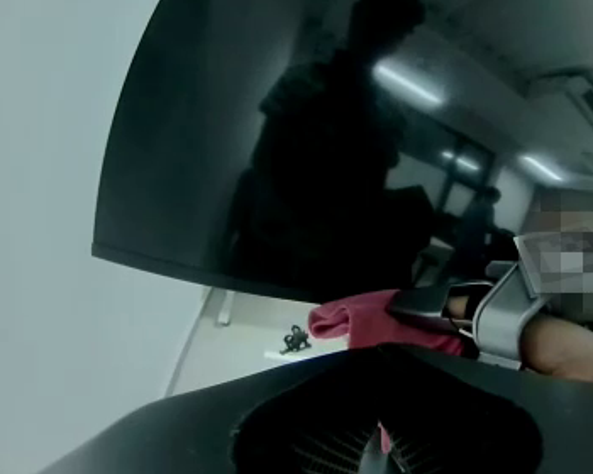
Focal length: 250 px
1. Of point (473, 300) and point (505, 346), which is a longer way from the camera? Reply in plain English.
Point (473, 300).
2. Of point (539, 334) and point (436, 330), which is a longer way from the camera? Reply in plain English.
Point (436, 330).
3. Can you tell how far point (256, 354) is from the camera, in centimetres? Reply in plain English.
I'd say 159.9 centimetres.
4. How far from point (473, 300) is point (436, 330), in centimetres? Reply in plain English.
I get 3.9 centimetres.
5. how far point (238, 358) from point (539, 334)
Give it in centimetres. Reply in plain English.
approx 166.7 centimetres
